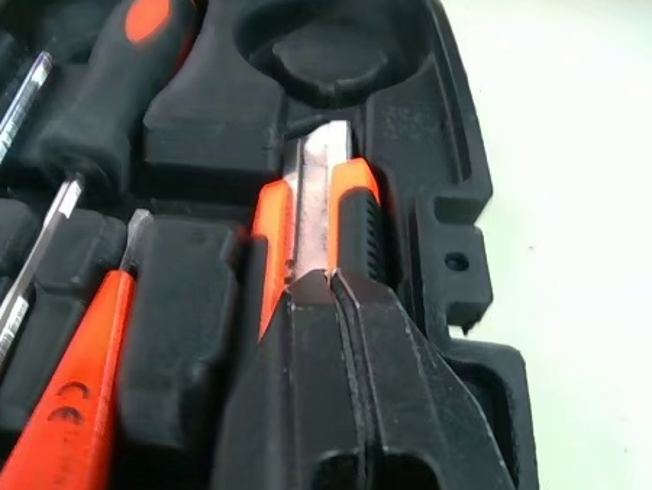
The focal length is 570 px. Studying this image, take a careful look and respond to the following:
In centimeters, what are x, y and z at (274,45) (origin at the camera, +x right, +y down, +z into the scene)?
(-1.6, -6.1, 17.8)

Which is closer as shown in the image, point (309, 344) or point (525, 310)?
point (309, 344)

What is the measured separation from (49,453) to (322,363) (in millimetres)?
57

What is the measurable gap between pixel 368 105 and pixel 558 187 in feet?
0.20

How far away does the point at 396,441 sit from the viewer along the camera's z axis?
0.06 metres

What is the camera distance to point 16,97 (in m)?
0.15

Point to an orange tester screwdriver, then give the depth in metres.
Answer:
(58,457), 0.091 metres

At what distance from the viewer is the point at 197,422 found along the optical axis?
0.337 ft

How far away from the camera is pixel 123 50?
162 millimetres

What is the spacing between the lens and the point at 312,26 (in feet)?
0.62

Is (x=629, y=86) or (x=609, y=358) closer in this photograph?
(x=609, y=358)

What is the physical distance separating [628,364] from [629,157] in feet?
0.24

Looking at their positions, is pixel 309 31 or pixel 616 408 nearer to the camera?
pixel 616 408

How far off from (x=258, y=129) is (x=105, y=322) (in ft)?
0.21

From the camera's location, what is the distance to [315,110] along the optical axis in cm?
16.2

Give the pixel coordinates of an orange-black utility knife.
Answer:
(320, 210)

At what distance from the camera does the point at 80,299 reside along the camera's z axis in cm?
11.4

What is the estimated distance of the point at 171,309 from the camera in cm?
11.1

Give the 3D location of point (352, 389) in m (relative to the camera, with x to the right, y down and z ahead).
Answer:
(0.003, 0.016, 0.062)
